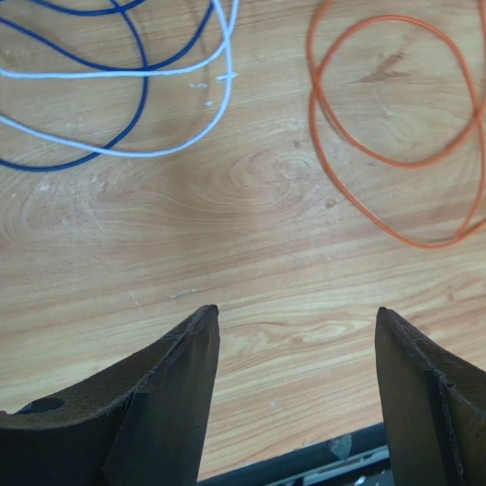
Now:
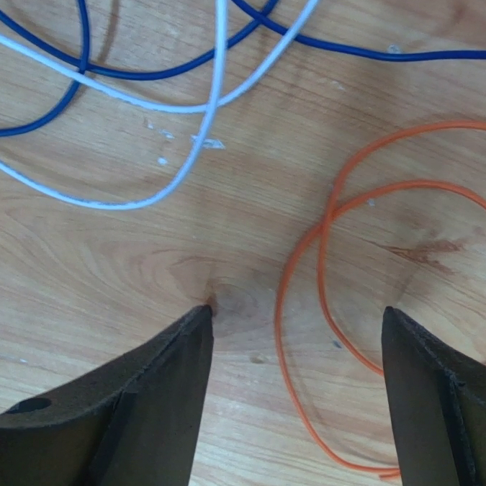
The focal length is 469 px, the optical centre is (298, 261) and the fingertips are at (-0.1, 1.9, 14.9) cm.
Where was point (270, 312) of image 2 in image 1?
[319, 166]
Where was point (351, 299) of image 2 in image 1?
[360, 128]
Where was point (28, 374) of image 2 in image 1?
[201, 298]
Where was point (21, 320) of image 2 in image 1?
[180, 260]
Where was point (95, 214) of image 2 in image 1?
[189, 159]
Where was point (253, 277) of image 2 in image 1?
[297, 147]
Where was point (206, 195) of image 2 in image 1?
[242, 110]
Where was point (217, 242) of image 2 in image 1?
[263, 136]
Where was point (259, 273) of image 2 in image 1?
[299, 143]
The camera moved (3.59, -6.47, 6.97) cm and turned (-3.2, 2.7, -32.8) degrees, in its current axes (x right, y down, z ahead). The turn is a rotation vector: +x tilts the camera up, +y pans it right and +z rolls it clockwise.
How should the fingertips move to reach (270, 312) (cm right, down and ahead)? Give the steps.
Match in image 1: (319, 166)
Lens distortion: small
Without the rotation = (319, 166) rotated by (3.2, -2.7, 32.8) degrees = (354, 161)
Shift in y = 161 − 312 = -151 px
Pixels from centre = 161 − 261 = -100 px
Depth = (focal length × move down − pixels from centre × move ahead) / shift = (469 × (-6.47) − (-100) × 6.97) / (-151) = (-3034.43 − (-697)) / (-151) = -2337.43 / (-151) = 15.5 cm
Right of the camera = (x − centre x) × depth / focal length = (270 − 298) × 15.5 / 469 = -0.9 cm
Down from the camera = (y − centre y) × depth / focal length = (312 − 261) × 15.5 / 469 = 1.7 cm
From the fingertips = (right, down, depth) − fingertips = (-0.9, 1.7, 15.5) − (-0.1, 1.9, 14.9) = (-0.8, -0.2, 0.6) cm
Is that point where the fingertips would close? yes
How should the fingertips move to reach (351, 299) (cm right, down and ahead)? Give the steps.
Match in image 1: (360, 128)
Lens distortion: small
Without the rotation = (360, 128) rotated by (3.2, -2.7, 32.8) degrees = (409, 151)
Shift in y = 151 − 299 = -148 px
Pixels from centre = 151 − 261 = -110 px
Depth = (focal length × move down − pixels from centre × move ahead) / shift = (469 × (-6.47) − (-110) × 6.97) / (-148) = (-3034.43 − (-766.7)) / (-148) = -2267.73 / (-148) = 15.3 cm
Right of the camera = (x − centre x) × depth / focal length = (351 − 298) × 15.3 / 469 = 1.7 cm
Down from the camera = (y − centre y) × depth / focal length = (299 − 261) × 15.3 / 469 = 1.2 cm
From the fingertips = (right, down, depth) − fingertips = (1.7, 1.2, 15.3) − (-0.1, 1.9, 14.9) = (1.8, -0.7, 0.4) cm
Is that point where the fingertips would close? maybe
